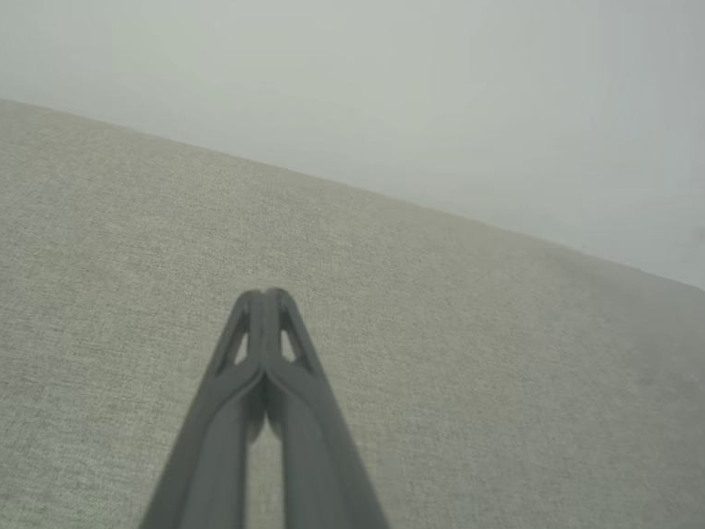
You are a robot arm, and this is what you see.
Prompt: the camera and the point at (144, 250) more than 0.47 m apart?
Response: no

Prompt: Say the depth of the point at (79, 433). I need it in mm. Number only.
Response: 171

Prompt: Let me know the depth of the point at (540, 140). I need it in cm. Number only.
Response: 68.8

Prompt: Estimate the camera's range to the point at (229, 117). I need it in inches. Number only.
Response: 24.0

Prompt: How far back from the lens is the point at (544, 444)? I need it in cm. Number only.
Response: 26.8

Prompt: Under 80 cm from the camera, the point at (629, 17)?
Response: yes

